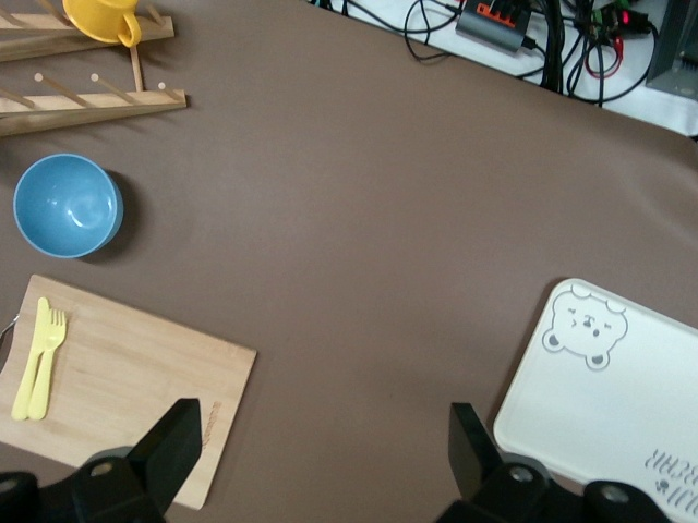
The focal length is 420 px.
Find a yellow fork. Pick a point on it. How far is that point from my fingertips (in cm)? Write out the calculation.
Where the fingertips would meet: at (325, 426), depth ≈ 16.4 cm
Yellow fork: at (45, 377), depth ≈ 58.2 cm
Forward = object depth - fingertip depth = 58.2 - 16.4 = 41.8 cm
Right of the fingertips ≈ -41.7 cm
Down from the fingertips ≈ 9.2 cm
Straight-line distance = √(forward² + right² + down²) = √(41.8² + (-41.7)² + 9.2²) = 59.8 cm
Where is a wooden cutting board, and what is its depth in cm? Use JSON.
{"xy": [121, 376], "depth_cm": 58.8}
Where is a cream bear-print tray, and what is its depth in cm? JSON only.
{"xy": [622, 403], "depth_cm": 60.5}
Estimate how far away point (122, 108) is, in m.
0.57
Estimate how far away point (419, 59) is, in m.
0.60
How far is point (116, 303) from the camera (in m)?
0.59
